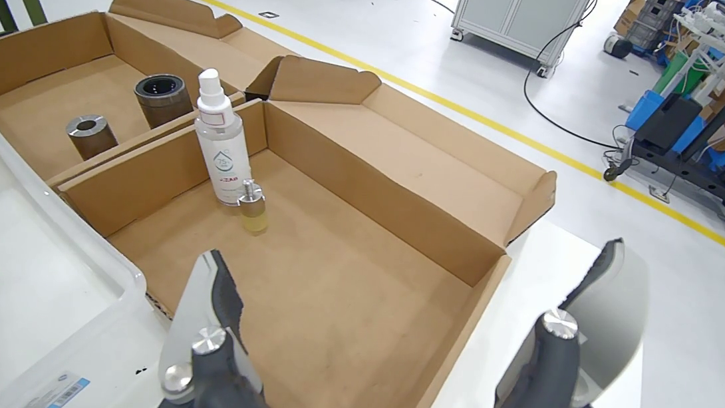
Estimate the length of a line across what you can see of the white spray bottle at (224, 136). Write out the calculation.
Real span ≈ 4.1 cm
Opposite edges: (200, 144), (243, 131)
Span in pixels = sqrt((243 - 200)^2 + (144 - 131)^2) = 45 px
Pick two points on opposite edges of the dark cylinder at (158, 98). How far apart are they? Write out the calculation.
Real span ≈ 5.2 cm
Opposite edges: (141, 107), (185, 87)
Span in pixels = sqrt((185 - 141)^2 + (107 - 87)^2) = 48 px
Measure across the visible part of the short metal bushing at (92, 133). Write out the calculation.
Real span ≈ 3.9 cm
Opposite edges: (73, 143), (109, 125)
Span in pixels = sqrt((109 - 73)^2 + (143 - 125)^2) = 40 px
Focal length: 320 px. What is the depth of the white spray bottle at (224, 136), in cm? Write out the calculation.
Distance from the camera = focal length * real span / span in pixels = 320 * 4.1 / 45 = 29.2 cm
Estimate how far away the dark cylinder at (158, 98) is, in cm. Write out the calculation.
Distance from the camera = focal length * real span / span in pixels = 320 * 5.2 / 48 = 34.7 cm
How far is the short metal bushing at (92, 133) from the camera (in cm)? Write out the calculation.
Distance from the camera = focal length * real span / span in pixels = 320 * 3.9 / 40 = 31.2 cm
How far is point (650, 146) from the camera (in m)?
1.767
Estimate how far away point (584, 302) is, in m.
0.086
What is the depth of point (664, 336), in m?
1.142
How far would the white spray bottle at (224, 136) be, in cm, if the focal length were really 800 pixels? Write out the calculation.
Distance from the camera = focal length * real span / span in pixels = 800 * 4.1 / 45 = 72.9 cm
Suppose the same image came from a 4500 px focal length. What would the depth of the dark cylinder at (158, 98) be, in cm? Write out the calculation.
Distance from the camera = focal length * real span / span in pixels = 4500 * 5.2 / 48 = 487.5 cm
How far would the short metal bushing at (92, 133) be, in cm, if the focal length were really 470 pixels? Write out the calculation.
Distance from the camera = focal length * real span / span in pixels = 470 * 3.9 / 40 = 45.8 cm
